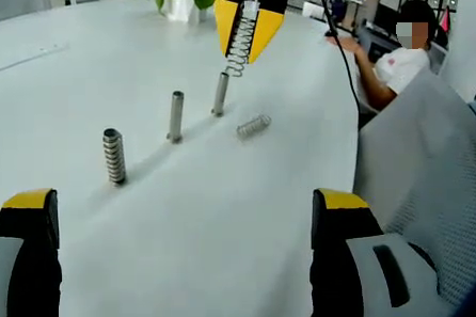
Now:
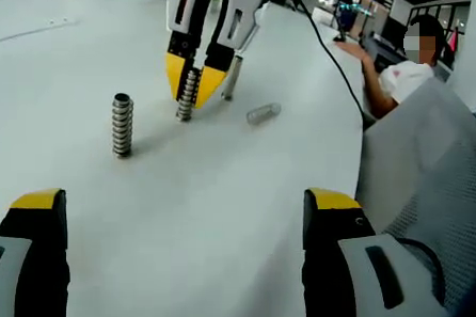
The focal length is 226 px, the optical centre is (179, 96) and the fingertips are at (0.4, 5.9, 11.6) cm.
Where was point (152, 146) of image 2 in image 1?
[146, 171]
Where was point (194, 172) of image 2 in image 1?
[190, 192]
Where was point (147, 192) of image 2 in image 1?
[144, 216]
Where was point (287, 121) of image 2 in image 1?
[280, 130]
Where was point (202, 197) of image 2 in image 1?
[197, 217]
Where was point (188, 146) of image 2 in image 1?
[182, 167]
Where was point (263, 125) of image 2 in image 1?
[255, 138]
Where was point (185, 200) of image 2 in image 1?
[181, 220]
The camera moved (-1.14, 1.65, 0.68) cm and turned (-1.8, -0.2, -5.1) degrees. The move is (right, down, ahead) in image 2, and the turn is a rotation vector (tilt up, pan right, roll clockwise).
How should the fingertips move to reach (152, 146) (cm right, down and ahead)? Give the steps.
Same point in image 1: (146, 171)
Lens distortion: too large to triangulate
Estimated depth ≈ 20.1 cm
Right of the camera ≈ -2.5 cm
Down from the camera ≈ 4.6 cm
From the fingertips = (right, down, depth) − fingertips = (-2.5, 4.6, 20.1) − (0.4, 5.9, 11.6) = (-2.9, -1.3, 8.5) cm
Between the fingers? no
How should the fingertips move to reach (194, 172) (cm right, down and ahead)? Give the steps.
Same point in image 1: (190, 192)
Lens distortion: too large to triangulate
Estimated depth ≈ 18.4 cm
Right of the camera ≈ 1.3 cm
Down from the camera ≈ 6.5 cm
From the fingertips = (right, down, depth) − fingertips = (1.3, 6.5, 18.4) − (0.4, 5.9, 11.6) = (0.9, 0.6, 6.8) cm
Between the fingers? no
